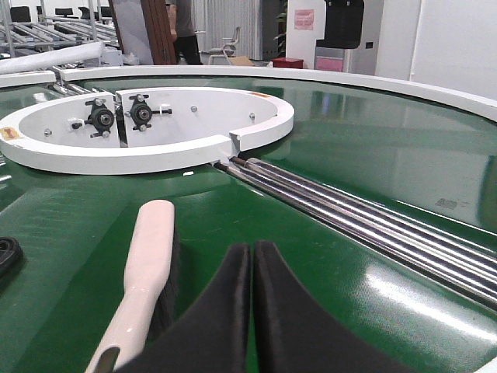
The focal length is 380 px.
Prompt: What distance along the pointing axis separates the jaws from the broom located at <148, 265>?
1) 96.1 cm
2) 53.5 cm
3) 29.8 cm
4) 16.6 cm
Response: 4)

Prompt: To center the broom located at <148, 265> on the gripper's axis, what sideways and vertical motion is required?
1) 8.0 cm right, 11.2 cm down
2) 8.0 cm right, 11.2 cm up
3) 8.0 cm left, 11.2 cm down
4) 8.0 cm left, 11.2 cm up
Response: 3)

